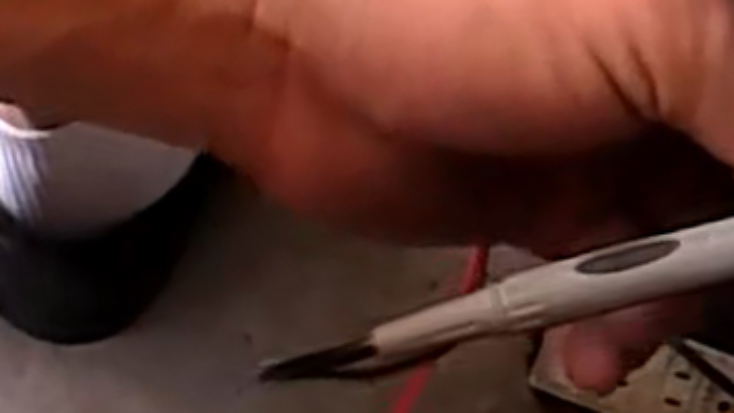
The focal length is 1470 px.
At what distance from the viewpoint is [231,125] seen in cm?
26.8

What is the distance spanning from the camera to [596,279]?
23.7 centimetres

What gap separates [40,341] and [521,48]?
48.7cm

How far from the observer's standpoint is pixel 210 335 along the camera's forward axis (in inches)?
26.86

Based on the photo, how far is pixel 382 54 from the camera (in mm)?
241

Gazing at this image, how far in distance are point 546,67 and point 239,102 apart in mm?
59

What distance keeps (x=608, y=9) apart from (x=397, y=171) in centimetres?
5.3

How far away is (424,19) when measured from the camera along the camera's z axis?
0.236 m

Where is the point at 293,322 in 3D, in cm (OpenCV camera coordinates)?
(-3.4, 5.4, 67.9)

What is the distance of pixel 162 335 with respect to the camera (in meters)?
0.684

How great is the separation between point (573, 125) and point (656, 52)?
0.75 inches

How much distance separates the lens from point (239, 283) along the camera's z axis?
0.686m

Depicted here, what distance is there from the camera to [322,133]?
0.860 feet

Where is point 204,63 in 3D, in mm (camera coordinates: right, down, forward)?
(-28, -25, 259)

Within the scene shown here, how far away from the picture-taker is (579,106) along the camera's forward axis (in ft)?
0.785

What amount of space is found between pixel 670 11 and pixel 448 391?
44.7 cm

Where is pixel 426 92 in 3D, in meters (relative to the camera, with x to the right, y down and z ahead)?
(0.010, -0.019, 0.242)
